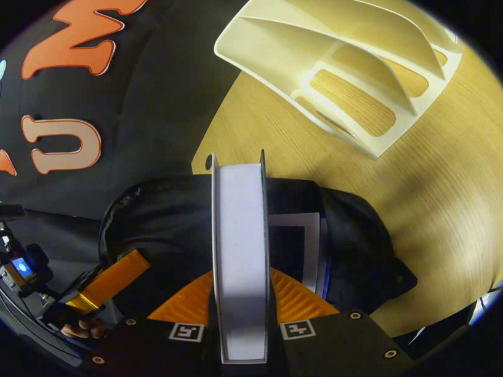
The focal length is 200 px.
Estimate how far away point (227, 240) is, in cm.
12.1
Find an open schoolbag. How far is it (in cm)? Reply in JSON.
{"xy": [358, 248], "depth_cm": 19.3}
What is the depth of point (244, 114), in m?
0.490
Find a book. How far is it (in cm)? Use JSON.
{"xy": [241, 242], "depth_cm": 12.0}
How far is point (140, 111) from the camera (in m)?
0.503
